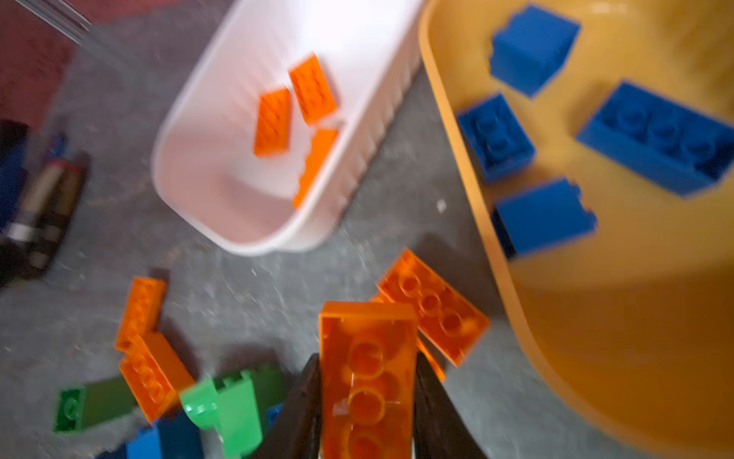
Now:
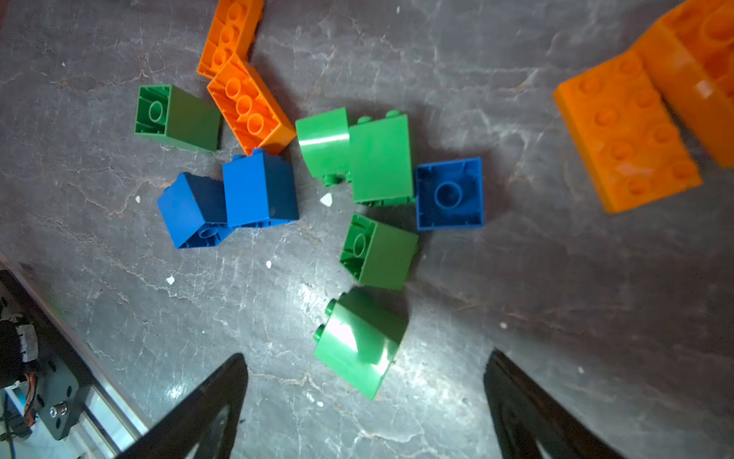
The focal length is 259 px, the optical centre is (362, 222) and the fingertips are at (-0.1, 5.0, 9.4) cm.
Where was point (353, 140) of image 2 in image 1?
[218, 408]
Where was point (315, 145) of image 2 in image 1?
[195, 410]
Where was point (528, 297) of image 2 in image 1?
out of view
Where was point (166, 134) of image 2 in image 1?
[78, 428]
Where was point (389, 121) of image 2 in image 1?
[241, 386]
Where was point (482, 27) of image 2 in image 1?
[305, 278]
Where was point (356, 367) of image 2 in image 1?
out of view
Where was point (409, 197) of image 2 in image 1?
[261, 444]
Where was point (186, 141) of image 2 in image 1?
[100, 421]
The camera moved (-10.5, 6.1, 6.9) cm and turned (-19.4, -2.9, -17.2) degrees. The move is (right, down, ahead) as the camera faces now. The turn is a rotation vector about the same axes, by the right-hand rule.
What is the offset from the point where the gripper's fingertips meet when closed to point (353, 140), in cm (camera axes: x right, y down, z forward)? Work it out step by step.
In image 1: (218, 408)
Lens distortion: small
With the camera's turn undone = (218, 408) rotated by (19.4, 2.9, 17.2) degrees = (223, 257)
Shift in x = 223 - 353 = -130 px
Pixels from centre = 223 - 362 = -139 px
Depth = (focal length * move right - pixels from centre * move ahead) / shift = (259 * (-10.5) - (-139) * 6.9) / (-130) = (-2719.5 - (-959.1)) / (-130) = -1760.4 / (-130) = 13.5 cm
Right of the camera ≈ -0.5 cm
Down from the camera ≈ -4.0 cm
From the fingertips = (right, down, depth) - fingertips = (-0.5, -4.0, 13.5) - (-0.1, 5.0, 9.4) = (-0.4, -9.0, 4.1) cm
Between the fingers? no
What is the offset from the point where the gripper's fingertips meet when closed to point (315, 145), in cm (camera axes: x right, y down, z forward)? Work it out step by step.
In image 1: (195, 410)
Lens distortion: small
With the camera's turn undone = (195, 410) rotated by (19.4, 2.9, 17.2) degrees = (204, 253)
Shift in x = 204 - 315 = -111 px
Pixels from centre = 204 - 362 = -158 px
Depth = (focal length * move right - pixels from centre * move ahead) / shift = (259 * (-10.5) - (-158) * 6.9) / (-111) = (-2719.5 - (-1090.2)) / (-111) = -1629.3 / (-111) = 14.7 cm
Right of the camera ≈ -2.7 cm
Down from the camera ≈ -4.1 cm
From the fingertips = (right, down, depth) - fingertips = (-2.7, -4.1, 14.7) - (-0.1, 5.0, 9.4) = (-2.6, -9.1, 5.3) cm
Between the fingers? no
